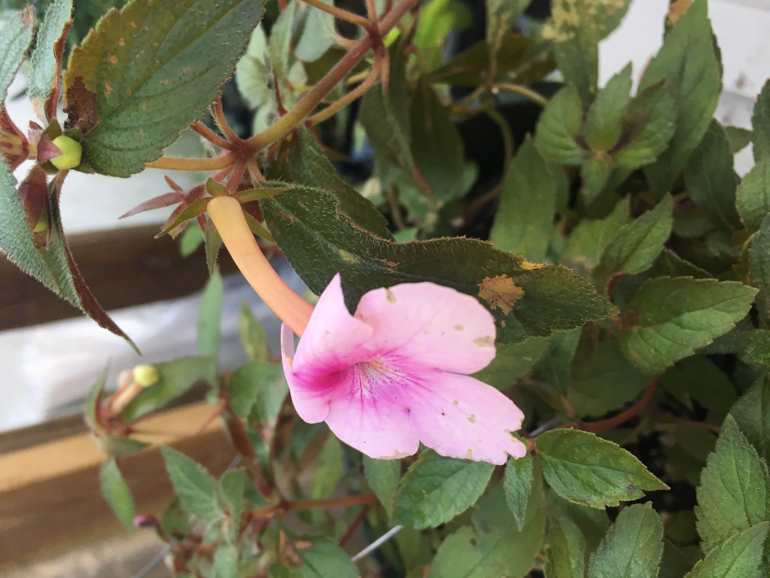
Is the pink flower at less than 6 cm from the camera? Write 1 for yes and 0 for no.
0
depth from camera for the green plant foliage at column 592, row 469
(Unit: centimeters) Leave out the unit.
12.1
How far is the pink flower at column 403, row 374 away from the green plant foliage at column 592, row 469 (centimeters)? Leave out the unit.
4.7
